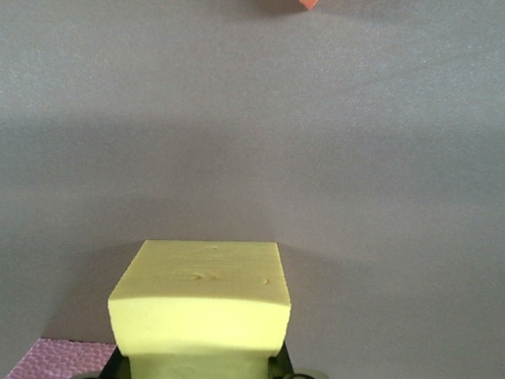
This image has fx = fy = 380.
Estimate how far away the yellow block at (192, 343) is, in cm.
13.4
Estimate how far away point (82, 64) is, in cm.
16.5
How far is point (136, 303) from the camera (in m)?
0.129
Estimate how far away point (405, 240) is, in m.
0.180
